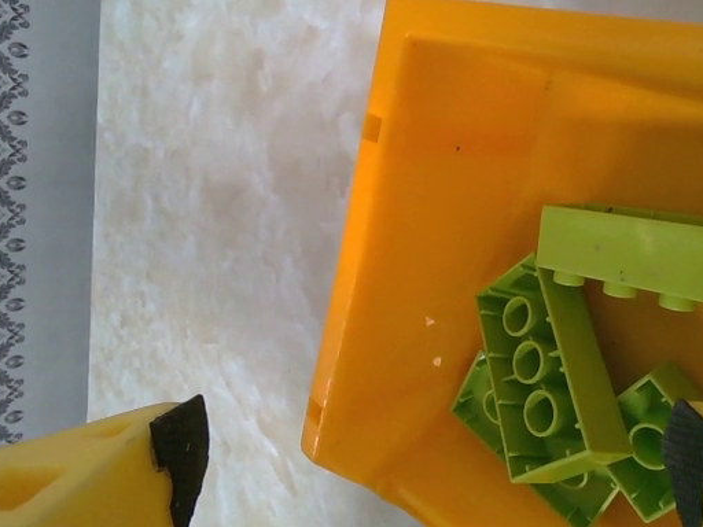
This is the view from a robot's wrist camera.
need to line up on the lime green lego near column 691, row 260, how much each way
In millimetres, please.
66 mm to the right, then 5 mm up
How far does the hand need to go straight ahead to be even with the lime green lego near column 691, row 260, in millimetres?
50 mm
